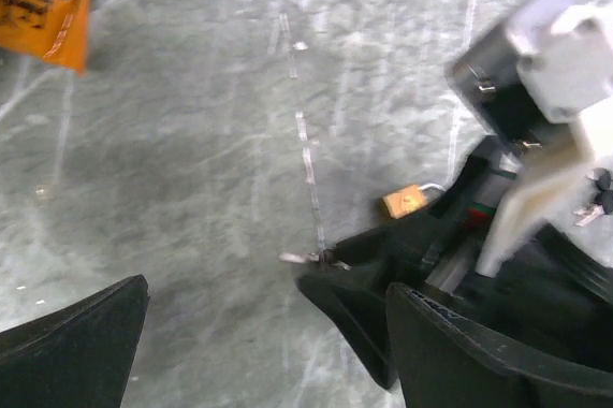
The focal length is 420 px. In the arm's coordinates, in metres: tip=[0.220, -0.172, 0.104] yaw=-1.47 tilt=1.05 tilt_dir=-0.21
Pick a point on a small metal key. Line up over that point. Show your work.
Small metal key: at (604, 203)
Where the gripper would land: (194, 283)
Gap right in the image ≈ 0.385 m
Gap up in the image ≈ 0.077 m
Image right, in the arm's axes = (cos(yaw), sin(yaw)) = (cos(-1.47), sin(-1.47)) = (0.101, -0.995)
Image up, in the arm's axes = (-sin(yaw), cos(yaw)) = (0.995, 0.101)
Move = gap right · image right + gap up · image up = 0.385 · (0.101, -0.995) + 0.077 · (0.995, 0.101) = (0.116, -0.375) m
Target = tip + move = (0.220, -0.172) + (0.116, -0.375) = (0.336, -0.547) m
Distance to move = √(0.116² + (-0.375)²) = 0.393 m
Lined up to begin with (within 0.02 m)? 0.393 ≥ 0.02, so no
